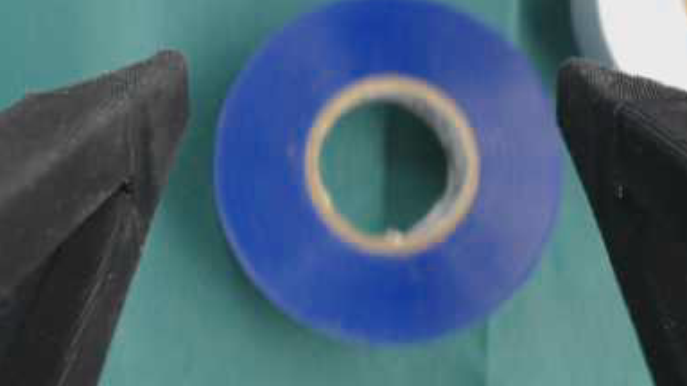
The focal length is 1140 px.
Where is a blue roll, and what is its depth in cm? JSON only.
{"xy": [395, 288], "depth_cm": 22.4}
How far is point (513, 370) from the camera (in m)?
0.246
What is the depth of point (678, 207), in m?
0.126
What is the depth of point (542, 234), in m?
0.231
